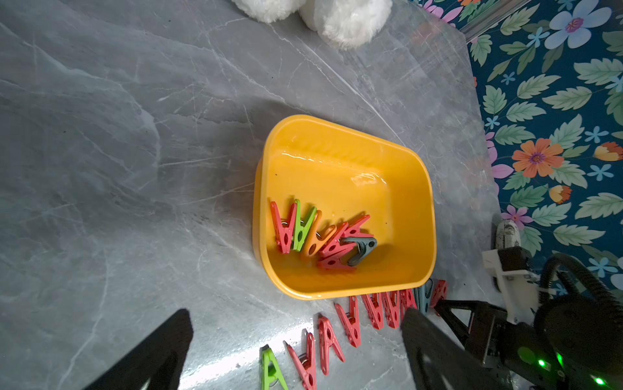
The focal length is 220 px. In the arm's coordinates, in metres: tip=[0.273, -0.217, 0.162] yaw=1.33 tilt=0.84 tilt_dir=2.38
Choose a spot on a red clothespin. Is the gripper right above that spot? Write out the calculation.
Red clothespin: pixel (349, 320)
Going straight down, the gripper lands at: (231, 281)
Offset right in the image ≈ 0.150 m
Offset up in the image ≈ -0.053 m
Image right, in the arm's axes = (cos(yaw), sin(yaw)) = (cos(1.33), sin(1.33)) = (0.238, 0.971)
Image up, in the arm's axes = (-sin(yaw), cos(yaw)) = (-0.971, 0.238)
Move = offset right × image right + offset up × image up = 0.150 × (0.238, 0.971) + (-0.053) × (-0.971, 0.238) = (0.087, 0.133) m
New position = tip + move = (0.273, -0.217) + (0.087, 0.133) = (0.360, -0.084) m
Distance to move = √(0.087² + 0.133²) = 0.159 m
Lined up (within 0.02 m)? 0.159 ≥ 0.02, so no
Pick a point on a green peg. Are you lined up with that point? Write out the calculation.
Green peg: pixel (273, 374)
Going straight down, the gripper lands at: (231, 281)
Offset right in the image ≈ 0.048 m
Offset up in the image ≈ -0.087 m
Image right, in the arm's axes = (cos(yaw), sin(yaw)) = (cos(1.33), sin(1.33)) = (0.238, 0.971)
Image up, in the arm's axes = (-sin(yaw), cos(yaw)) = (-0.971, 0.238)
Move = offset right × image right + offset up × image up = 0.048 × (0.238, 0.971) + (-0.087) × (-0.971, 0.238) = (0.096, 0.026) m
New position = tip + move = (0.273, -0.217) + (0.096, 0.026) = (0.369, -0.191) m
Distance to move = √(0.096² + 0.026²) = 0.099 m
Lined up (within 0.02 m)? 0.099 ≥ 0.02, so no
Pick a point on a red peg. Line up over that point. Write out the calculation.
Red peg: pixel (306, 366)
Going straight down, the gripper lands at: (231, 281)
Offset right in the image ≈ 0.087 m
Offset up in the image ≈ -0.089 m
Image right, in the arm's axes = (cos(yaw), sin(yaw)) = (cos(1.33), sin(1.33)) = (0.238, 0.971)
Image up, in the arm's axes = (-sin(yaw), cos(yaw)) = (-0.971, 0.238)
Move = offset right × image right + offset up × image up = 0.087 × (0.238, 0.971) + (-0.089) × (-0.971, 0.238) = (0.107, 0.063) m
New position = tip + move = (0.273, -0.217) + (0.107, 0.063) = (0.380, -0.154) m
Distance to move = √(0.107² + 0.063²) = 0.124 m
Lined up to begin with (within 0.02 m)? 0.124 ≥ 0.02, so no
